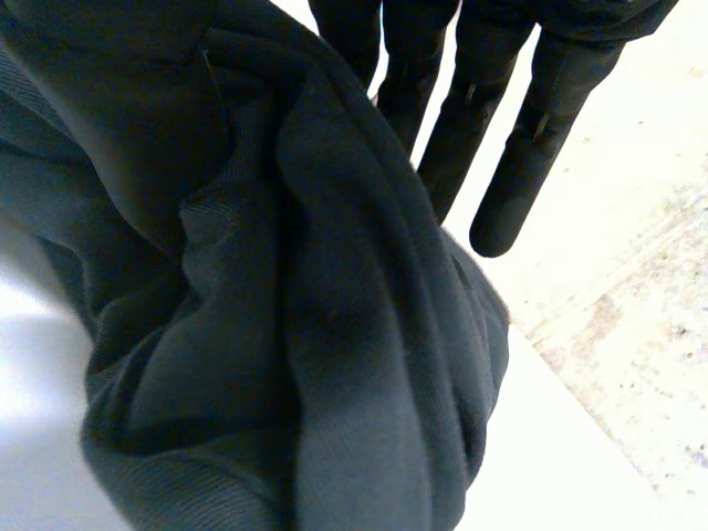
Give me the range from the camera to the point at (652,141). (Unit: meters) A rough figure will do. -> 0.58m
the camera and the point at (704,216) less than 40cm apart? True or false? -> false
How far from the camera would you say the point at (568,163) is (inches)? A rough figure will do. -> 25in
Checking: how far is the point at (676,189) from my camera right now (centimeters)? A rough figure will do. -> 55cm
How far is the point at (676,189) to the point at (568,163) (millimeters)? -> 141mm
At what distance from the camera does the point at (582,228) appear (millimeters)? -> 611mm
